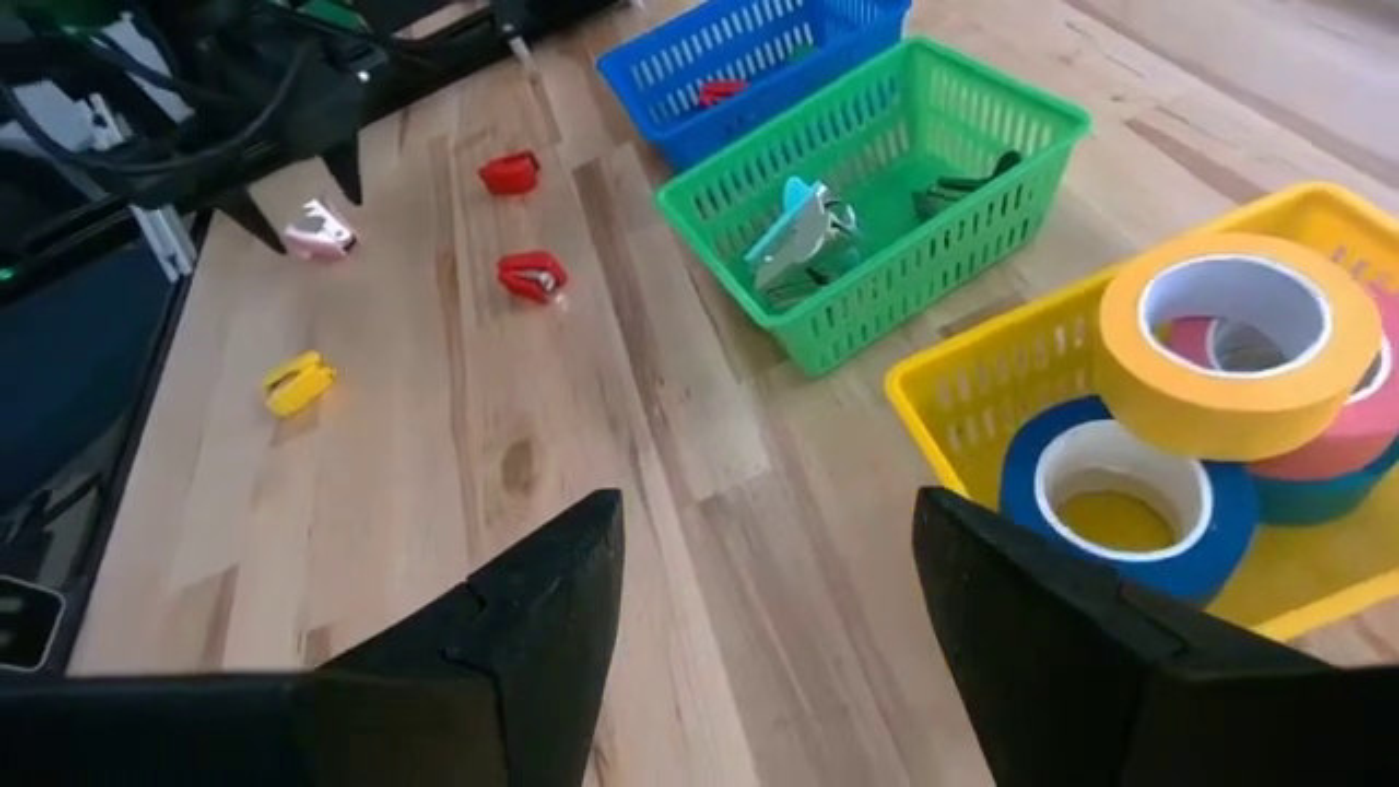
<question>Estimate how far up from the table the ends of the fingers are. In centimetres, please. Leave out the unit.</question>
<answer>14.9</answer>
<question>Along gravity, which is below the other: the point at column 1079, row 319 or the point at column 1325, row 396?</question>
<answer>point at column 1079, row 319</answer>
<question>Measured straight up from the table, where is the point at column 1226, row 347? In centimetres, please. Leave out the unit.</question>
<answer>4.9</answer>
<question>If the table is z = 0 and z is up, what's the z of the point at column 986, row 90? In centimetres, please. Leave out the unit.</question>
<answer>5.1</answer>
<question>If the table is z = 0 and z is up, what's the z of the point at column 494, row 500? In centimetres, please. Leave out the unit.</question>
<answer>0.0</answer>
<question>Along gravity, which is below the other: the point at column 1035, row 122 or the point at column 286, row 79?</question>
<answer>point at column 1035, row 122</answer>
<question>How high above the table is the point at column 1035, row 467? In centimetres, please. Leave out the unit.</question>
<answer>5.3</answer>
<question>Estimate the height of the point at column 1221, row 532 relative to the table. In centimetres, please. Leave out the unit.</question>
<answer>5.2</answer>
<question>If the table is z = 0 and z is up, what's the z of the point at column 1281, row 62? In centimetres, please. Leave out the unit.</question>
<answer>0.0</answer>
